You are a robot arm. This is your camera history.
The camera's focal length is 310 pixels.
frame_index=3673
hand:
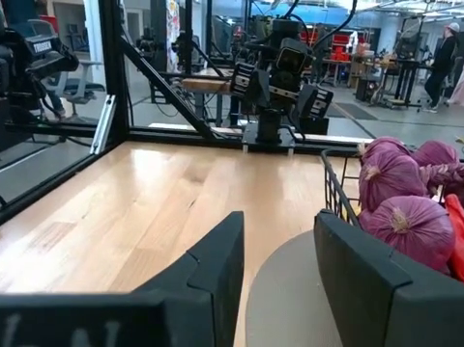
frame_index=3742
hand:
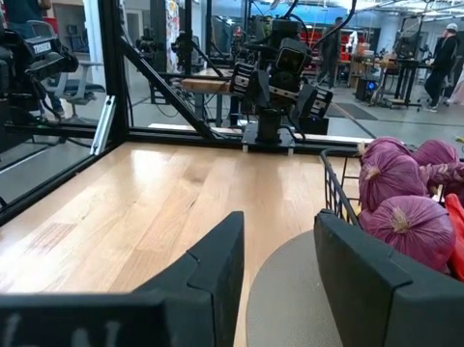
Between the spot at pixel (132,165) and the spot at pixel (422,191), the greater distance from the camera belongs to the spot at pixel (132,165).
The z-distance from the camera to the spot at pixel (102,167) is 62.6 centimetres.
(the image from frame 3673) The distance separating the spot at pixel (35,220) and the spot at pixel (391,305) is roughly 47.6 centimetres.
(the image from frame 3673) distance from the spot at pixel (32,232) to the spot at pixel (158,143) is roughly 40.4 centimetres
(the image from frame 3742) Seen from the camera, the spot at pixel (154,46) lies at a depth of 197.9 centimetres.
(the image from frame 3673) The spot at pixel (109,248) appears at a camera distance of 38.3 centimetres.
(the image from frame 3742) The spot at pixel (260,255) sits 37.5 centimetres from the camera.
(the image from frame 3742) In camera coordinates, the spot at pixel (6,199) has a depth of 49.4 centimetres.
